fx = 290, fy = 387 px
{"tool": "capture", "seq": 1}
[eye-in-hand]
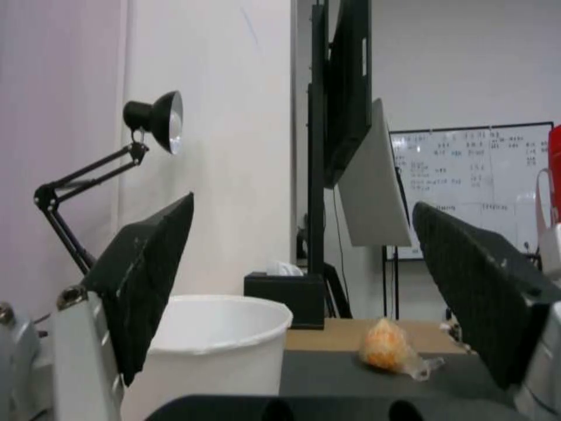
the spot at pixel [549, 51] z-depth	2.74 metres
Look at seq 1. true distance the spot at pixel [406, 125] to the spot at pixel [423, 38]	0.73 metres
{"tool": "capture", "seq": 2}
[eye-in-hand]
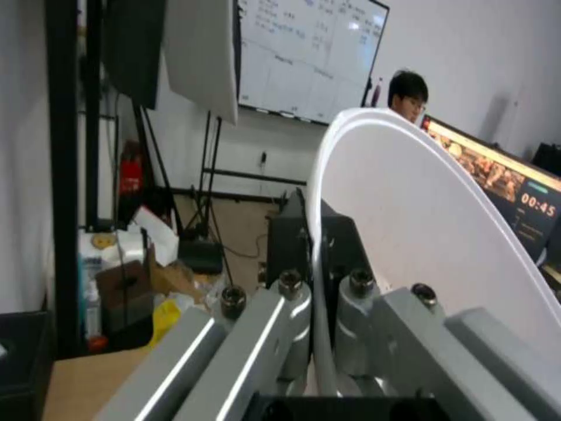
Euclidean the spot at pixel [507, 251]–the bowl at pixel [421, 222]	0.06 metres
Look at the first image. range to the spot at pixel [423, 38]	2.87 metres
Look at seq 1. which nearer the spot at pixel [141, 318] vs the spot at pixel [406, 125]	The spot at pixel [141, 318]
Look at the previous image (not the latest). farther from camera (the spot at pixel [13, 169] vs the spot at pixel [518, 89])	The spot at pixel [518, 89]
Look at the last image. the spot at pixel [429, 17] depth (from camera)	2.99 metres
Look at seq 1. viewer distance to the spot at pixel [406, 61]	2.86 metres
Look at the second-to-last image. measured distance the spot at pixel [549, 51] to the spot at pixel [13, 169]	4.08 metres
